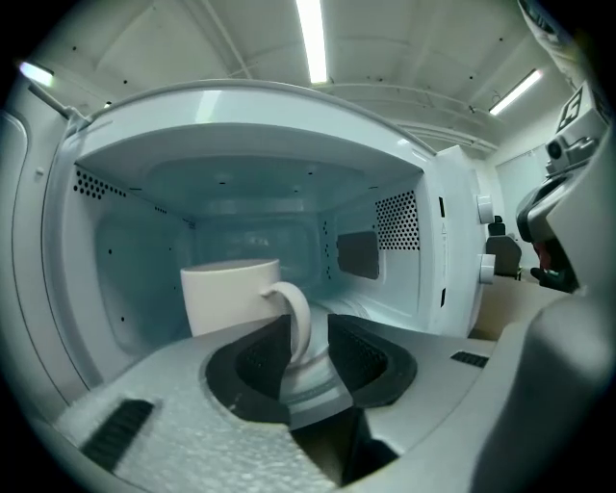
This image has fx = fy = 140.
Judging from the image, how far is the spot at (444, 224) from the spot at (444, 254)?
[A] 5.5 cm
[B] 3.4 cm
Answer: [B]
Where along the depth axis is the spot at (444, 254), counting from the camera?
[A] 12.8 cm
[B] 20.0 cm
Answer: [A]
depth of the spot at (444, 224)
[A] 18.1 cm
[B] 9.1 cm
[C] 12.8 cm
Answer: [C]
